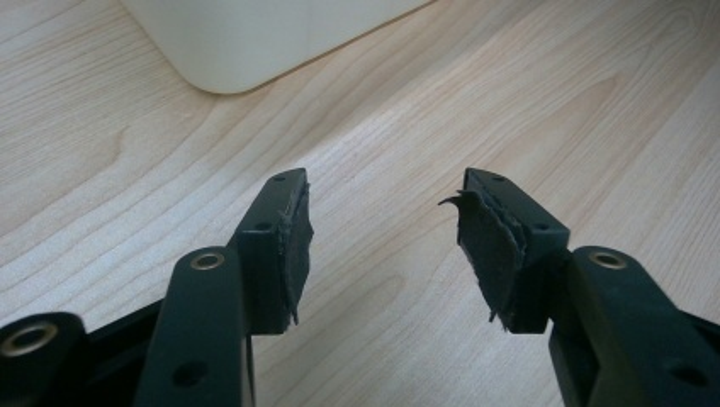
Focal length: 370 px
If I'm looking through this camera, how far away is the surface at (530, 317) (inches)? 3.3 inches
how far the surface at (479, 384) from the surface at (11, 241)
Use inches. 7.3 inches
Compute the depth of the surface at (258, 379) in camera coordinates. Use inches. 5.1 inches
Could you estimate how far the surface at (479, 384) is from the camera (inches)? 5.5 inches
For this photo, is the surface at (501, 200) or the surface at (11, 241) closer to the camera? the surface at (501, 200)
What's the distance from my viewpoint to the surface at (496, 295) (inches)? 3.5 inches
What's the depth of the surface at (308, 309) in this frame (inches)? 5.6 inches
